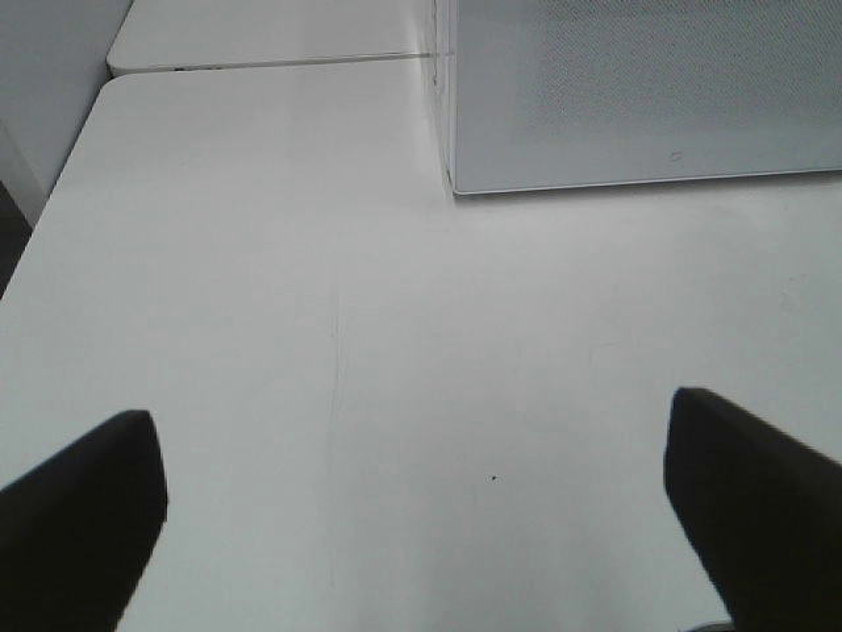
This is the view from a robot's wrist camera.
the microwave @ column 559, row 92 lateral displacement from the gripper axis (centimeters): right 10.5
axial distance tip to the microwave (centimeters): 37.5
